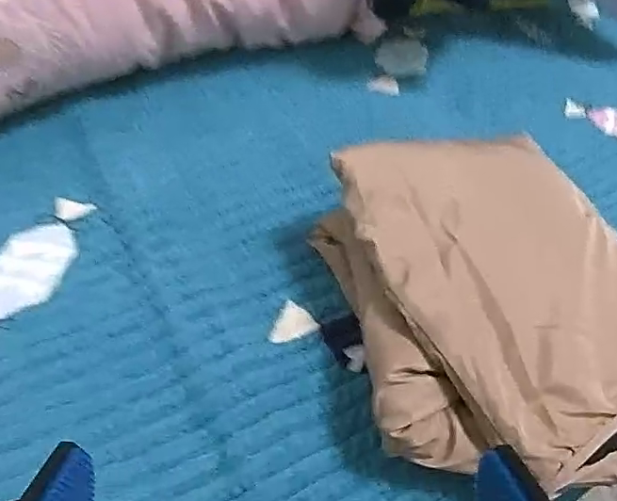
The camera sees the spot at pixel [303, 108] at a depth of 59.7 cm.
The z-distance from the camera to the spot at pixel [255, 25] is 57.0 cm.
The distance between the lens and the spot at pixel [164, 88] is 58.9 cm.
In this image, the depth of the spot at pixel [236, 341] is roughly 42.1 cm.
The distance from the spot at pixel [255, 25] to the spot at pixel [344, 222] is 28.8 cm.
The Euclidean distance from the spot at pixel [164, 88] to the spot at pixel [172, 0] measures 11.0 cm.
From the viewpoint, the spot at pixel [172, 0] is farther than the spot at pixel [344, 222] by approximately 10.8 cm.
